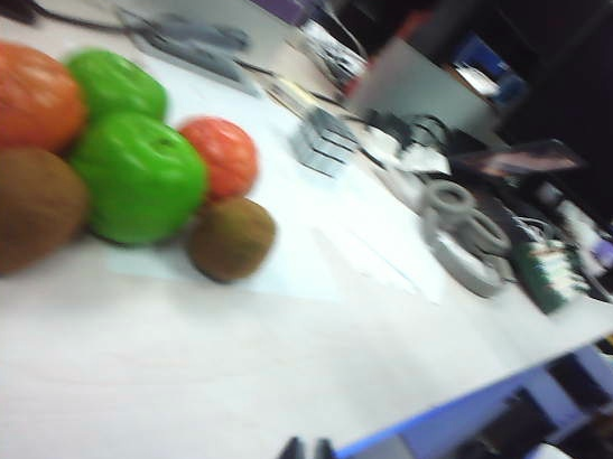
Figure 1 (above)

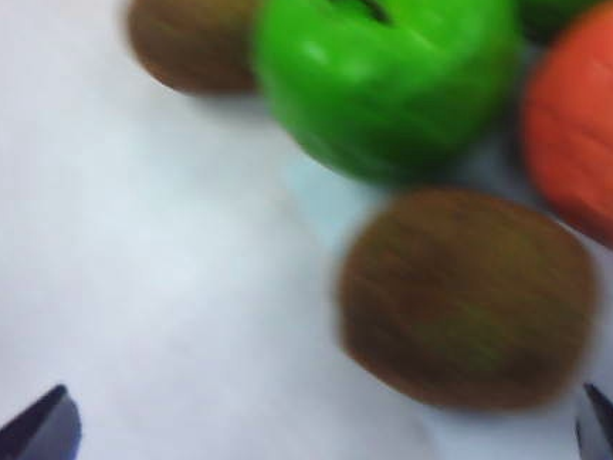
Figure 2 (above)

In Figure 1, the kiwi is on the left.
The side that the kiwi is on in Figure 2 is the right.
